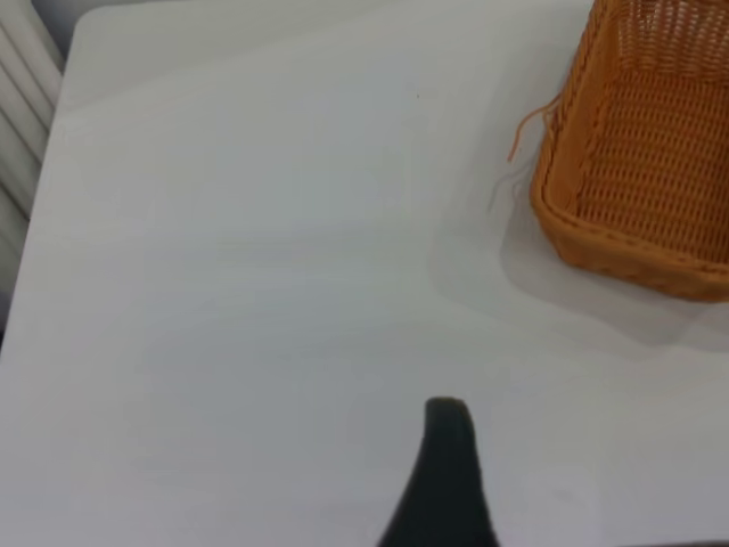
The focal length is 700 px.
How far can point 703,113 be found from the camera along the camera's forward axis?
631mm

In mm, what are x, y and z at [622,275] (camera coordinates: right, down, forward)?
(193, -5, 542)

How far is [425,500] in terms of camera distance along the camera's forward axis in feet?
0.31

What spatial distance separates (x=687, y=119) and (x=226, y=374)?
0.46 m

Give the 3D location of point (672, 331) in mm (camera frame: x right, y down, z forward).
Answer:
(230, 38, 540)

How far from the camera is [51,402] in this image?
1.738 ft

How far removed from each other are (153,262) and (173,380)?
10.9 cm

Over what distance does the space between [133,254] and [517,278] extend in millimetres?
320

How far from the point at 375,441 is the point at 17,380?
27.8cm

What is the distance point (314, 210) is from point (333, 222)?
21 millimetres

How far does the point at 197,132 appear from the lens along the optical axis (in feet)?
2.13

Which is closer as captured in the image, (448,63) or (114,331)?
(114,331)

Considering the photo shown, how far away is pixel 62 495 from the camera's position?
49.7 cm

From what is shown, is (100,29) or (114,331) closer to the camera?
(114,331)

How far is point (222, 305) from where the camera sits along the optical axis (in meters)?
0.56

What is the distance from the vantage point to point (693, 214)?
58.2 cm

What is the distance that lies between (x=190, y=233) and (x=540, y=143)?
1.049 feet

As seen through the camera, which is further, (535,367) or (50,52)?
(50,52)

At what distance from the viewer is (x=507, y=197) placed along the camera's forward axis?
0.60 m

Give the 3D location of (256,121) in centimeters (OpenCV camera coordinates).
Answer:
(-10.8, -15.0, 65.5)

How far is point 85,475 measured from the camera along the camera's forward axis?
0.50 meters
